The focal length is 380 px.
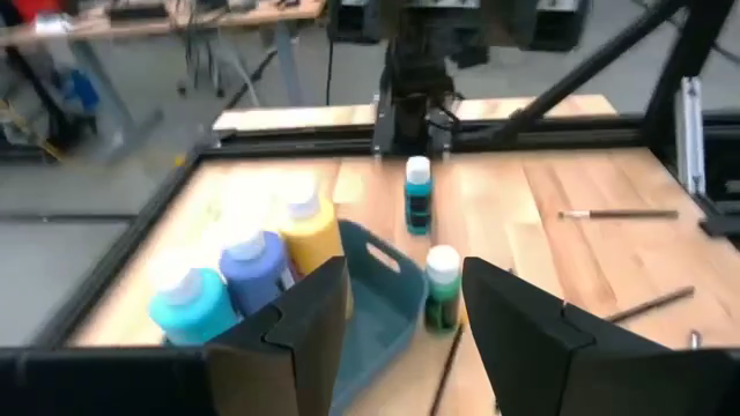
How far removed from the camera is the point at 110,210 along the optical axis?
77.89 inches

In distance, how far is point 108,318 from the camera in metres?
0.421

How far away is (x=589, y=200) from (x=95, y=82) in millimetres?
2801

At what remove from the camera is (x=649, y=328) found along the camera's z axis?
0.353m

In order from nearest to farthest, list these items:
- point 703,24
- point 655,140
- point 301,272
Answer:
1. point 301,272
2. point 703,24
3. point 655,140

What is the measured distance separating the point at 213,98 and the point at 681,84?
3.012 meters

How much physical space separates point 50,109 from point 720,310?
124.22 inches

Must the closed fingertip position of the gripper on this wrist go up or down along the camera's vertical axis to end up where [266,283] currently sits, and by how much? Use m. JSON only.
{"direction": "down", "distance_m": 0.034}

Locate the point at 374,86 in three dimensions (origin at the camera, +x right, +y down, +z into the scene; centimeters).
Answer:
(0.7, -91.3, 273.2)

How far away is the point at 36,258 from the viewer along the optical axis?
175.4 cm

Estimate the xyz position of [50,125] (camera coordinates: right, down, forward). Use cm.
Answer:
(-203.1, -54.0, 233.2)

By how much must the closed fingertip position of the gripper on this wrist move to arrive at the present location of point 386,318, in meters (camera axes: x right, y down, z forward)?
(0.004, 0.092, 0.278)

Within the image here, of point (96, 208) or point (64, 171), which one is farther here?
point (64, 171)

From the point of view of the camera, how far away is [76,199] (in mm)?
2073

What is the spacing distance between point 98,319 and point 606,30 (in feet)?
11.926

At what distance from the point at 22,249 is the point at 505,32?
2.392m

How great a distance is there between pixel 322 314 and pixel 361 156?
0.552m

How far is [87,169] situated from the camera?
7.551ft

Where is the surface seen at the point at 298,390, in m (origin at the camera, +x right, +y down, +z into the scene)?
(-0.012, 0.030, 0.063)

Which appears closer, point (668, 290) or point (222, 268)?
point (222, 268)

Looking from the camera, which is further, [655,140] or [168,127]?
[168,127]

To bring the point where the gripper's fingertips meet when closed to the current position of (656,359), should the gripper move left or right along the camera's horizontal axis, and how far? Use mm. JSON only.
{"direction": "right", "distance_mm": 22}

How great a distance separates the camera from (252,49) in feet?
10.915

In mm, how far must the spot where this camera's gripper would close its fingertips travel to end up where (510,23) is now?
235

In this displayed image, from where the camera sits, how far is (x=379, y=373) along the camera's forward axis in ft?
1.086

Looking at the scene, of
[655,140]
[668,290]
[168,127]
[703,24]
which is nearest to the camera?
[668,290]

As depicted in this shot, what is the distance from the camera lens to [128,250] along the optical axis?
0.485 meters
